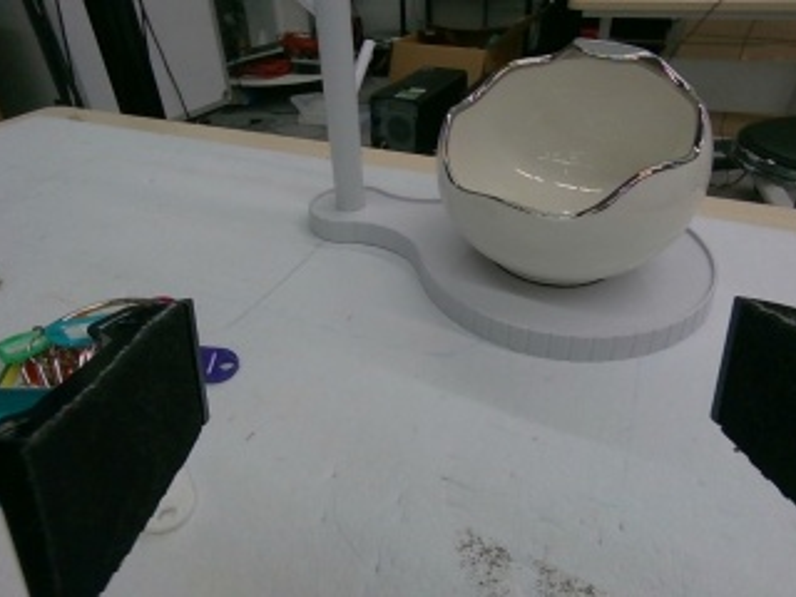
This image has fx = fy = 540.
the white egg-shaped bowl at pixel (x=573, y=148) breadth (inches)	4.9
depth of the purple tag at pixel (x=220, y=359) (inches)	10.5
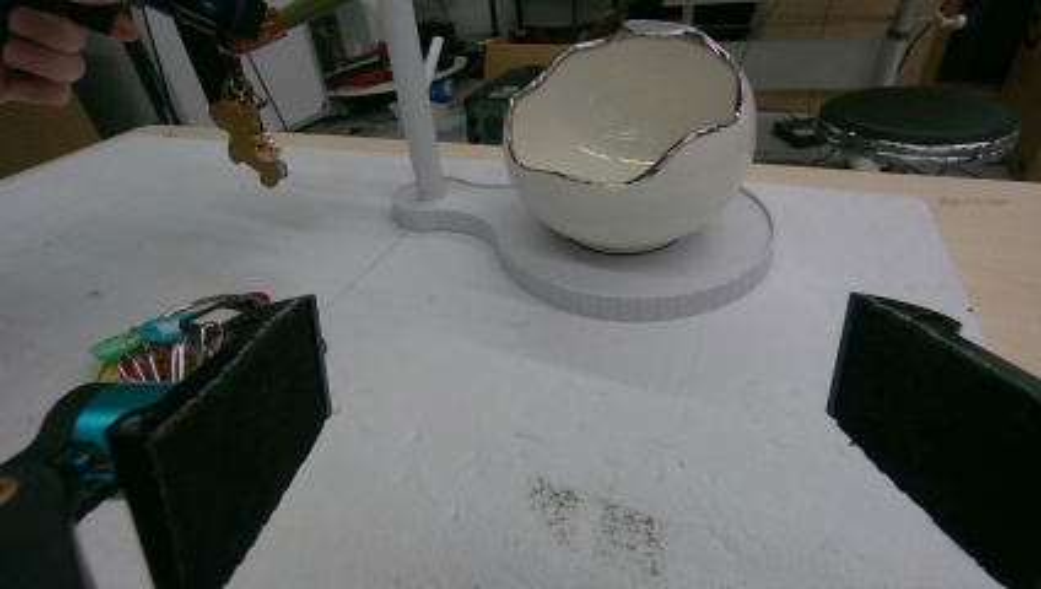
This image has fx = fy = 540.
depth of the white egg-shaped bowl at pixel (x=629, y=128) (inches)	13.1
